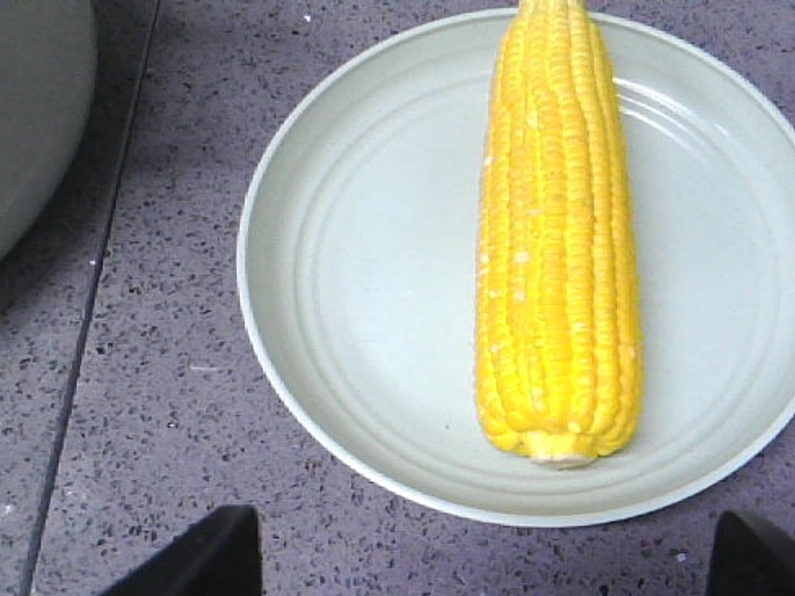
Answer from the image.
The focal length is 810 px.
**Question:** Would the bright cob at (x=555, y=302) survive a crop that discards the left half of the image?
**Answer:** yes

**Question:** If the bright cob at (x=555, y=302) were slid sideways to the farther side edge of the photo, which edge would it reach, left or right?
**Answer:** left

